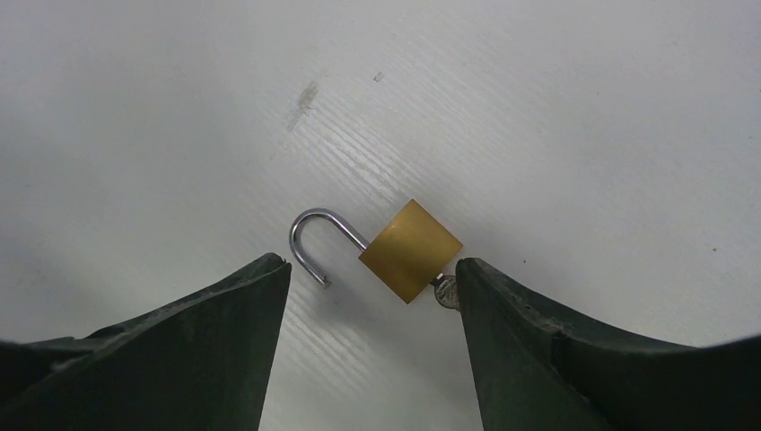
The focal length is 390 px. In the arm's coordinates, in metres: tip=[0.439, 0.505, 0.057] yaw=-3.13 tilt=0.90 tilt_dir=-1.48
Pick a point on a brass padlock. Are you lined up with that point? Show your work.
Brass padlock: pixel (413, 249)
Spot straight below the gripper: (376, 256)
Error right in the image ≈ 0.016 m
Error up in the image ≈ 0.004 m
Image right, in the arm's axes = (cos(yaw), sin(yaw)) = (cos(-3.13), sin(-3.13)) = (-1.000, -0.012)
Image up, in the arm's axes = (-sin(yaw), cos(yaw)) = (0.012, -1.000)
Move = error right × image right + error up × image up = 0.016 × (-1.000, -0.012) + 0.004 × (0.012, -1.000) = (-0.016, -0.004) m
New position = tip + move = (0.439, 0.505) + (-0.016, -0.004) = (0.423, 0.501) m
Distance to move = √((-0.016)² + (-0.004)²) = 0.016 m
Lined up (within 0.02 m)? 0.016 < 0.02, so yes
